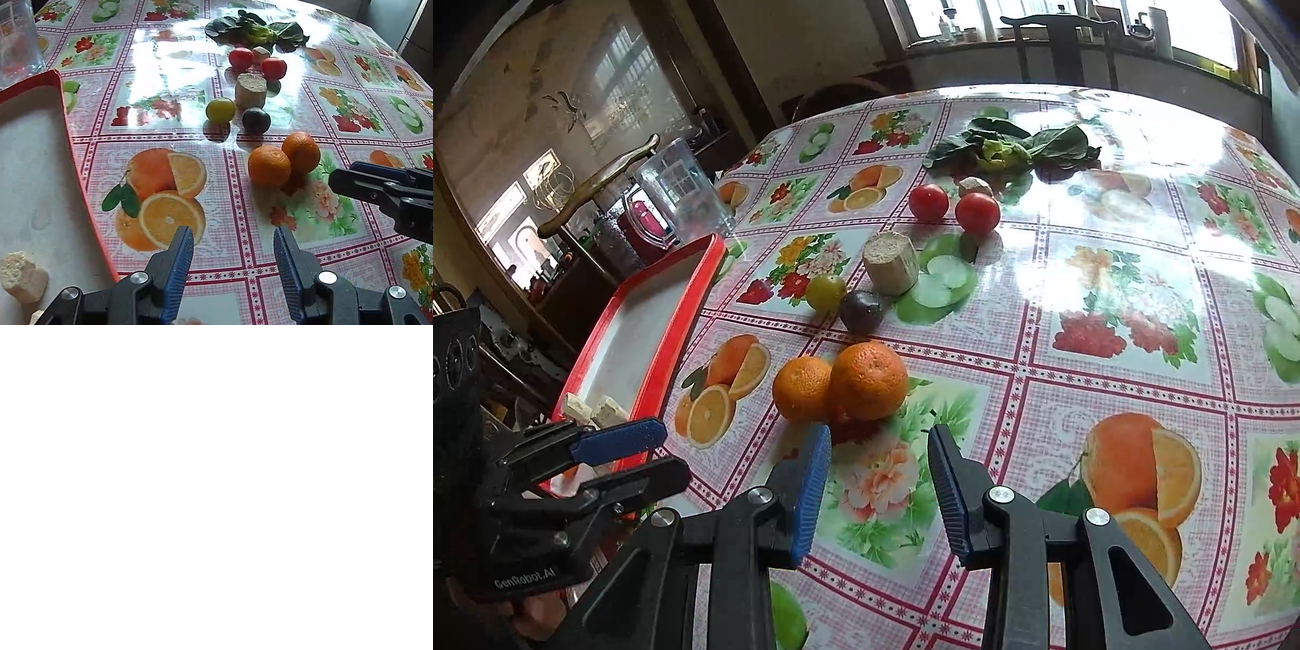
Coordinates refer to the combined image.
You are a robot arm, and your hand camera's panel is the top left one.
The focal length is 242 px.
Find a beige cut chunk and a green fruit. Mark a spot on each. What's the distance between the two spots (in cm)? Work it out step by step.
Beige cut chunk: at (251, 91), depth ≈ 23.3 cm
Green fruit: at (220, 110), depth ≈ 21.9 cm
Offset across the image ≈ 3.8 cm
Depth offset = 23.3 − 21.9 = 1.4 cm
Straight-line distance = √(offset across the image² + depth offset²) = √(3.8² + 1.4²) = 4.0 cm
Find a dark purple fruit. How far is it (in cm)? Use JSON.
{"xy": [255, 120], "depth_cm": 22.0}
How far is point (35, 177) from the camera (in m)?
0.157
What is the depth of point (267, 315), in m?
0.136
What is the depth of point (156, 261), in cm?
8.8
